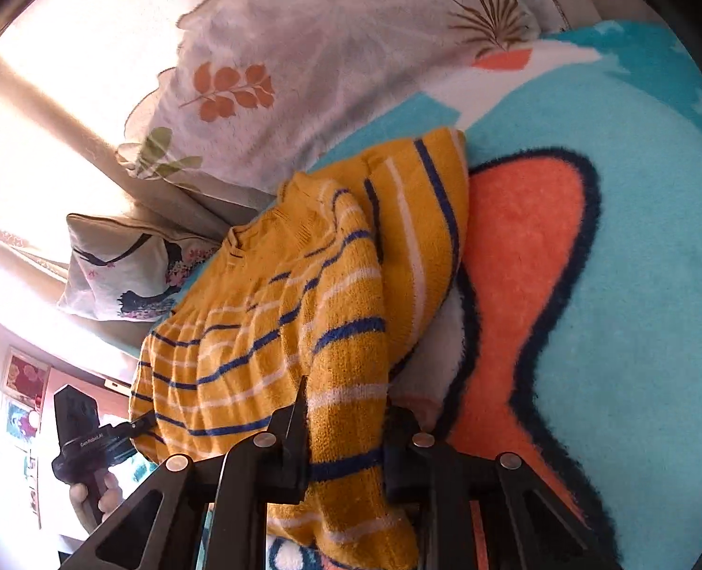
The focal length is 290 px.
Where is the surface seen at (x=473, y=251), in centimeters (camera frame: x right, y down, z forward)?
(5.9, -1.7, 13.2)

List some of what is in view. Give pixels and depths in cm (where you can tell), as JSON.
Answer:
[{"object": "blanket", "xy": [650, 266]}, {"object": "sweater", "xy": [268, 323], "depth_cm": 15.5}]

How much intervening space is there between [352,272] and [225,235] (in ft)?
1.422

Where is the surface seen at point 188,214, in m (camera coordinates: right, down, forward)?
(-0.260, -0.119, 0.407)

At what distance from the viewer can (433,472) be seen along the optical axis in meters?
0.061

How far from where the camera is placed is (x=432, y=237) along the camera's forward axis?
0.409ft

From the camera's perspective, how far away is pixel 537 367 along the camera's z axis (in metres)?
0.090

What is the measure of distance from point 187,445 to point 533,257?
0.905 ft

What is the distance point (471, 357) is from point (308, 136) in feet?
0.802

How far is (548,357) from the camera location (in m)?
0.089

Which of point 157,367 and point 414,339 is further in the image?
point 157,367

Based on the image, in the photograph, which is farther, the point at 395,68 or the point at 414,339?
the point at 395,68

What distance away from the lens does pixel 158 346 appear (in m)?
0.269

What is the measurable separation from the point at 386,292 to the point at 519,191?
0.087m

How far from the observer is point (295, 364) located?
13.0cm

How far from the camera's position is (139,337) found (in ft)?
2.145

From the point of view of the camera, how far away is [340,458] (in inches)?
2.92
